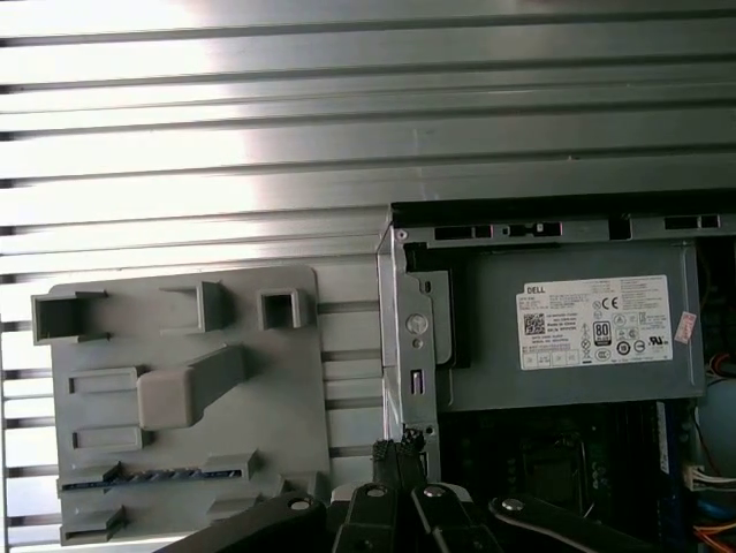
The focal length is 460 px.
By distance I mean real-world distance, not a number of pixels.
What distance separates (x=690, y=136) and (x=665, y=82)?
5.2cm

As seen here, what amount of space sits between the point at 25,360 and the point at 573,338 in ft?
1.360

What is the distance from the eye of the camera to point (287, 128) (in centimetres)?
38.5

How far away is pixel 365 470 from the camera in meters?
0.373

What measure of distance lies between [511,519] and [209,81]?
0.396 metres

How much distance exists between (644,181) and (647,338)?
22.1 centimetres

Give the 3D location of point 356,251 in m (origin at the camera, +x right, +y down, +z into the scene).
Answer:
(-0.010, -0.021, 0.382)

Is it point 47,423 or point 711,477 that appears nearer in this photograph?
point 711,477

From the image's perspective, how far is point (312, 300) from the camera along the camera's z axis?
0.375 m

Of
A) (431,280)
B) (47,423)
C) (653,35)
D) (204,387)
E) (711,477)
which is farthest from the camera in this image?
(653,35)

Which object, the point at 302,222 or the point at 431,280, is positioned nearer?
the point at 431,280

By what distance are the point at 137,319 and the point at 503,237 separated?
0.982 ft

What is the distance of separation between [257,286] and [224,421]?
0.368 feet

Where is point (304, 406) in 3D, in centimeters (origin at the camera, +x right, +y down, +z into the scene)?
(-5.2, 10.5, 37.0)

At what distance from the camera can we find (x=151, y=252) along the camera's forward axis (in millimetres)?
378

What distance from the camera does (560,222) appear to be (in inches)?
8.55

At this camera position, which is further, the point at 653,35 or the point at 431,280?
the point at 653,35

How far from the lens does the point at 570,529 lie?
9.3 cm

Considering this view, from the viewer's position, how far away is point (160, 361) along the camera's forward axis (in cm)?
36.7

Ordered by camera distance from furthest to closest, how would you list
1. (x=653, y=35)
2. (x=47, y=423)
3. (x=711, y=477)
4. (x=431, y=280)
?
(x=653, y=35) → (x=47, y=423) → (x=711, y=477) → (x=431, y=280)

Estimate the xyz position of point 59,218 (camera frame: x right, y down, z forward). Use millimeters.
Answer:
(-258, -49, 378)

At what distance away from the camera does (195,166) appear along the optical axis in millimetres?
382

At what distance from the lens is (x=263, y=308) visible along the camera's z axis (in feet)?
1.097
